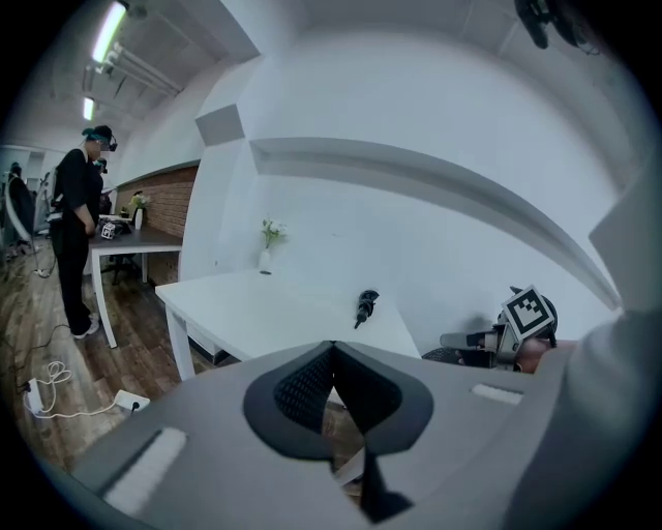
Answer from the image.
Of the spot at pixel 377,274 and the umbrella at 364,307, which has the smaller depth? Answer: The umbrella at 364,307
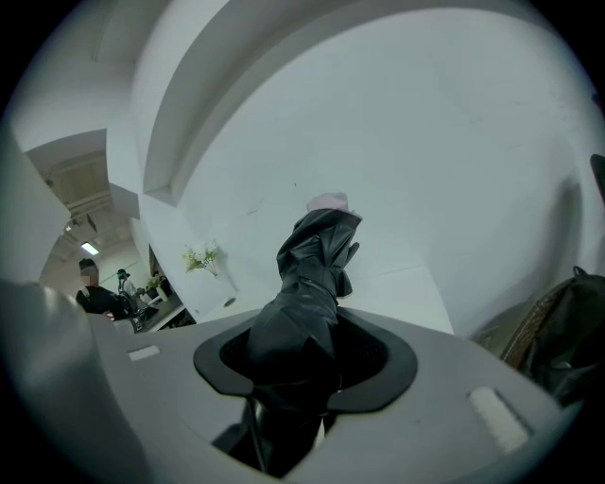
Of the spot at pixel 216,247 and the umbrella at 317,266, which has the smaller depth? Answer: The umbrella at 317,266
